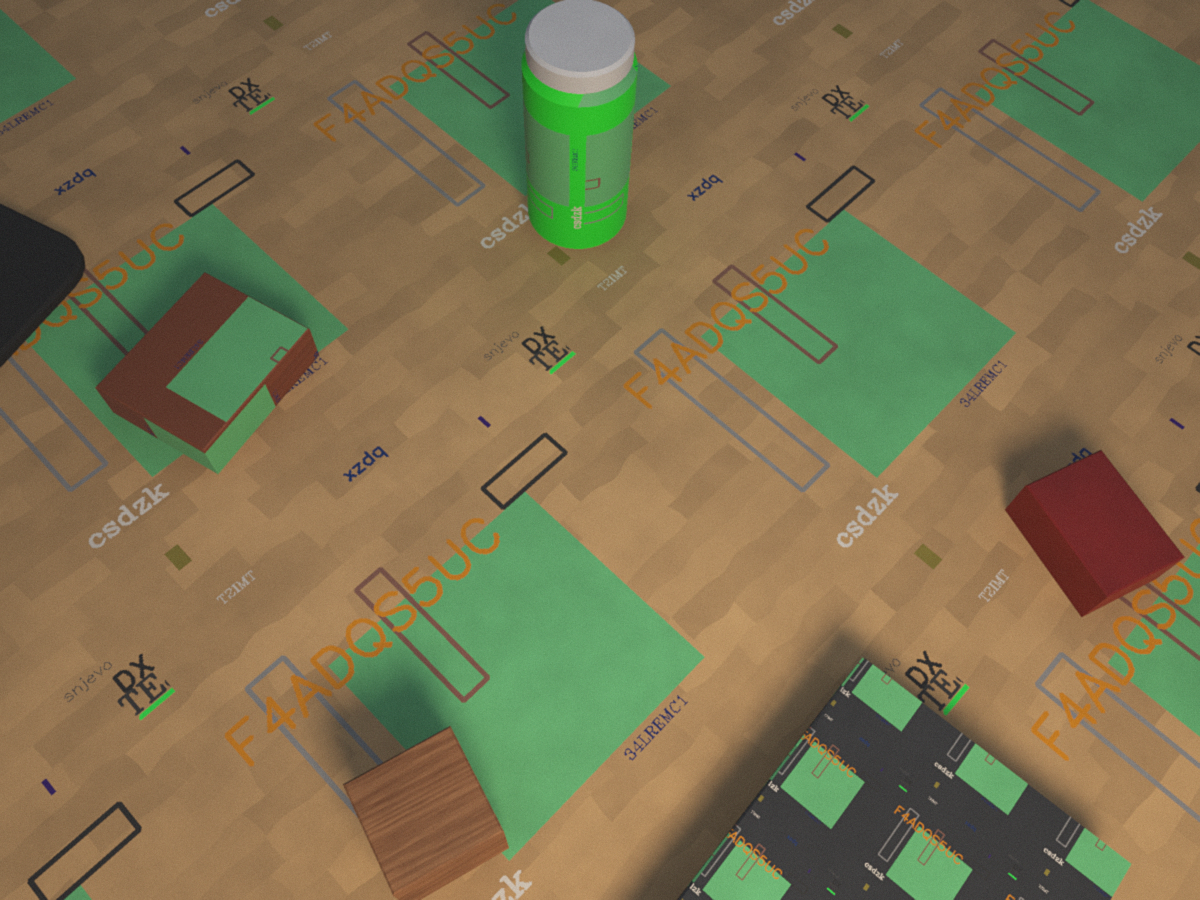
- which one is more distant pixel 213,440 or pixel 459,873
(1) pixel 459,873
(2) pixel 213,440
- (2)
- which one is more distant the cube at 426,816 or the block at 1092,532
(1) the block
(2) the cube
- (1)
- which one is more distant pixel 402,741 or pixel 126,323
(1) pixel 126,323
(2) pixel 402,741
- (1)
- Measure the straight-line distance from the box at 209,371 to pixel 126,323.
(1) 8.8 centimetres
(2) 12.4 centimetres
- (1)
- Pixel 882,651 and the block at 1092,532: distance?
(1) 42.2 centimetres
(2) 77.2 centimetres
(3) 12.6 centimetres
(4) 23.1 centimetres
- (3)
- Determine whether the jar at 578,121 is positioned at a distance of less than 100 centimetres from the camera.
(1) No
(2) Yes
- (2)
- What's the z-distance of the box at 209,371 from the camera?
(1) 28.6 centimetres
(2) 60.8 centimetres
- (2)
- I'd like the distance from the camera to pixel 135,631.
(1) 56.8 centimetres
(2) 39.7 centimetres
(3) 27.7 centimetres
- (1)
